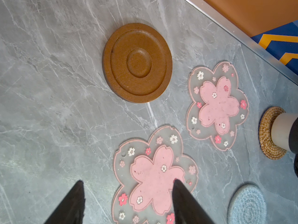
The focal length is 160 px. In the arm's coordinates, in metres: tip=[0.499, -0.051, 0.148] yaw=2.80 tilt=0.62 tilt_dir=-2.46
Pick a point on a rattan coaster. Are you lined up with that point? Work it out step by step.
Rattan coaster: pixel (267, 131)
Spot straight below the gripper: (93, 144)
Gap right in the picture ≈ 0.360 m
Gap up in the picture ≈ -0.004 m
Picture right, in the arm's axes = (cos(yaw), sin(yaw)) = (cos(2.80), sin(2.80)) = (-0.942, 0.335)
Picture up, in the arm's axes = (-sin(yaw), cos(yaw)) = (-0.335, -0.942)
Move = gap right × picture right + gap up × picture up = 0.360 × (-0.942, 0.335) + (-0.004) × (-0.335, -0.942) = (-0.338, 0.124) m
Target = tip + move = (0.499, -0.051) + (-0.338, 0.124) = (0.161, 0.073) m
Distance to move = √((-0.338)² + 0.124²) = 0.360 m
Lined up (within 0.02 m)? 0.360 ≥ 0.02, so no
